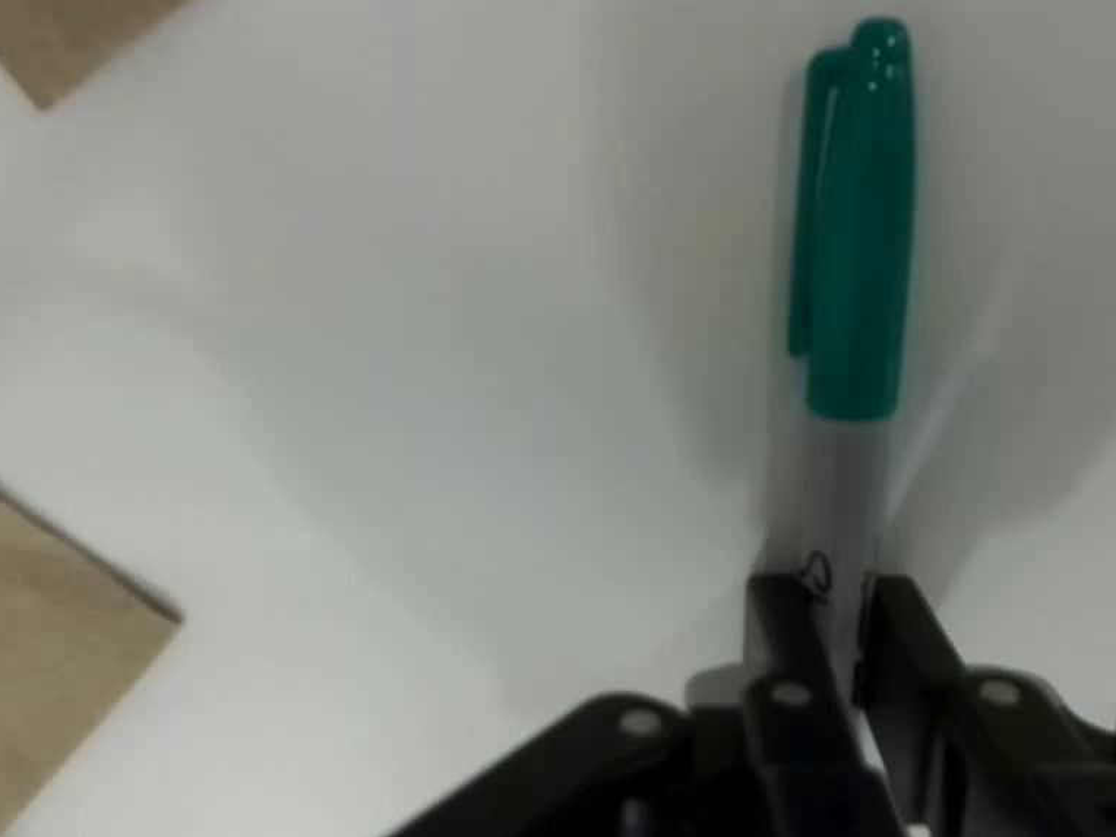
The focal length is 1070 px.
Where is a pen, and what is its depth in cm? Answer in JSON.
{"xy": [850, 261], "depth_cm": 13.9}
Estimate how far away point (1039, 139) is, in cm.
14.2
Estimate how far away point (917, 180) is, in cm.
14.3
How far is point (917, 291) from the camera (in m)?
0.149
